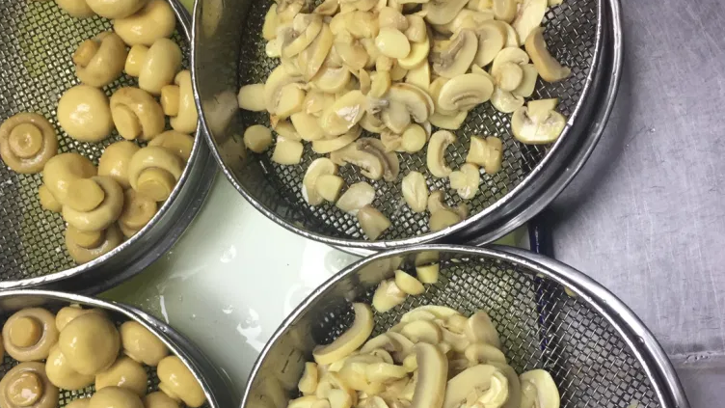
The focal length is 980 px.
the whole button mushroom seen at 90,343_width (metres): 0.029
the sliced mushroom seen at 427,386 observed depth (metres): 0.439
